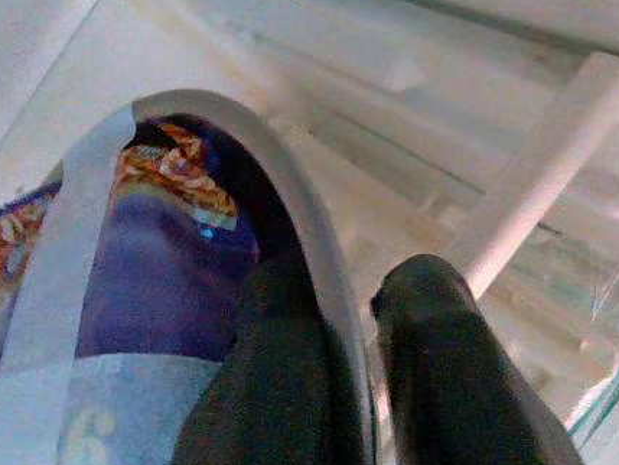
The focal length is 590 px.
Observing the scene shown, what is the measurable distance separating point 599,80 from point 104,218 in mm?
97

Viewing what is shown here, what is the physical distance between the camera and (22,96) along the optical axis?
0.264 m

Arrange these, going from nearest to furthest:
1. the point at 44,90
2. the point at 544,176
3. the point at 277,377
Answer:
the point at 277,377 → the point at 544,176 → the point at 44,90

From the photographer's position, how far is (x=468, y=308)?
0.258 ft

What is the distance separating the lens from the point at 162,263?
11.1cm

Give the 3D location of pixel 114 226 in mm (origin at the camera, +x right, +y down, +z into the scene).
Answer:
(-39, -1, 116)

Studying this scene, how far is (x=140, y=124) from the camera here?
13.2 cm

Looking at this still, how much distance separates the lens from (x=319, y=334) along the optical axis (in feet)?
0.254

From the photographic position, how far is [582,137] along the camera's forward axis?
99 mm

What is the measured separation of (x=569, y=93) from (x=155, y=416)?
91 mm

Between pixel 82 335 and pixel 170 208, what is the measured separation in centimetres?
3.0

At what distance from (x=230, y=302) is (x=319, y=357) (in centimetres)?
4.2

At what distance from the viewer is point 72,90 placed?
0.273 meters

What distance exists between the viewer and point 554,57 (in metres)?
0.111

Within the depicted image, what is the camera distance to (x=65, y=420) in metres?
0.100

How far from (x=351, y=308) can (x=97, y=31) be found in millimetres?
239

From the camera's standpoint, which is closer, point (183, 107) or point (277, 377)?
point (277, 377)

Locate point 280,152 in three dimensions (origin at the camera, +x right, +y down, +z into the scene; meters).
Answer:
(-0.006, -0.015, 0.111)

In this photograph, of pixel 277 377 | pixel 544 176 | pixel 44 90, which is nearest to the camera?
pixel 277 377

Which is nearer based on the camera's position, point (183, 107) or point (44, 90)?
point (183, 107)

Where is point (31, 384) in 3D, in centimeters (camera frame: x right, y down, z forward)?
(-5.3, 2.9, 10.7)

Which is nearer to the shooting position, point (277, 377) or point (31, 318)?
point (277, 377)

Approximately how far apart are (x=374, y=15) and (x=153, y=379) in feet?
0.301
